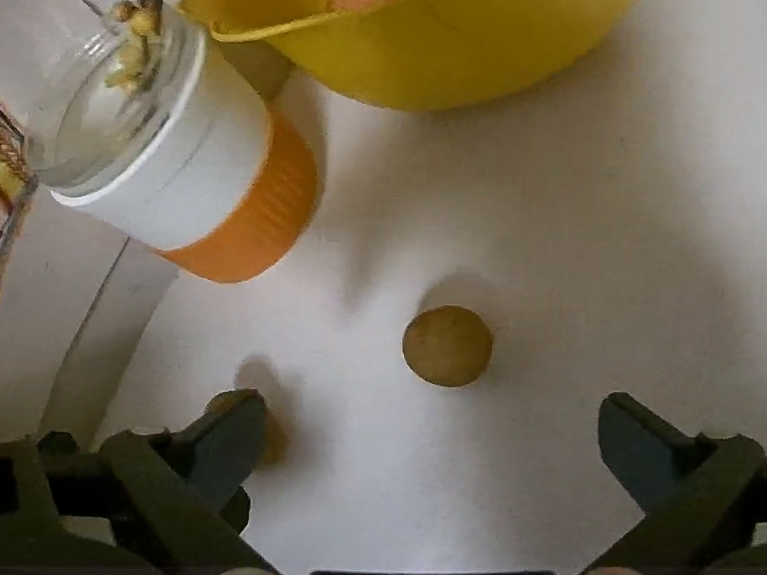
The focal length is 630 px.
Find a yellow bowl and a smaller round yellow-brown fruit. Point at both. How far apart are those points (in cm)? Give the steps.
Yellow bowl: pixel (520, 9), depth ~ 18.1 cm
Smaller round yellow-brown fruit: pixel (446, 346), depth ~ 19.6 cm
Gap across the image ~ 10.6 cm
Depth gap = 19.6 - 18.1 = 1.5 cm
Distance = sqrt(gap across the image**2 + depth gap**2) = sqrt(10.6**2 + 1.5**2) = 10.7 cm
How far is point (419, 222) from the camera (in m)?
0.246
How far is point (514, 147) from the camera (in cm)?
24.3
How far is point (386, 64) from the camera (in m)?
0.199
